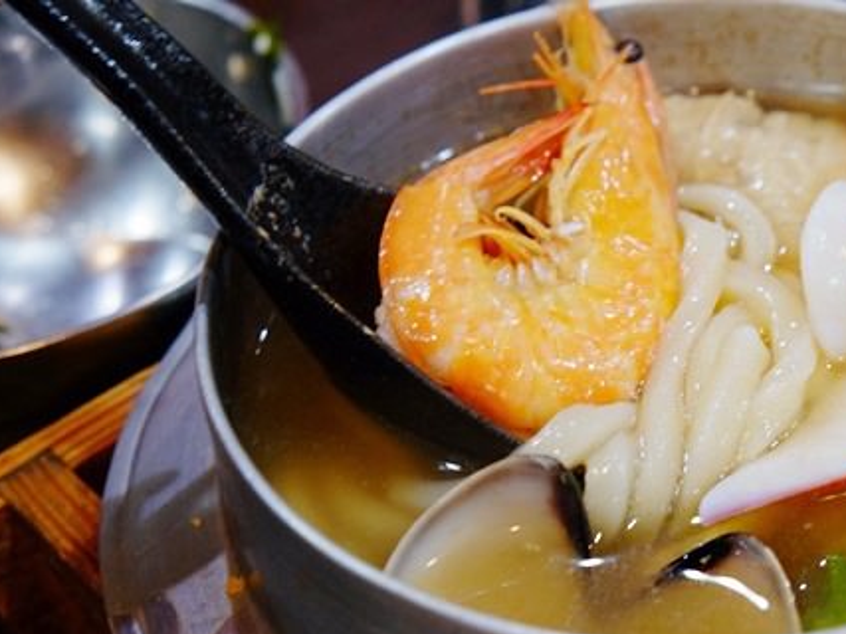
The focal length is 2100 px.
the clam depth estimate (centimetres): 30
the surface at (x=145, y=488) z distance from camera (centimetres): 33
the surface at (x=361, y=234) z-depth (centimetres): 34
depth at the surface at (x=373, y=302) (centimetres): 34
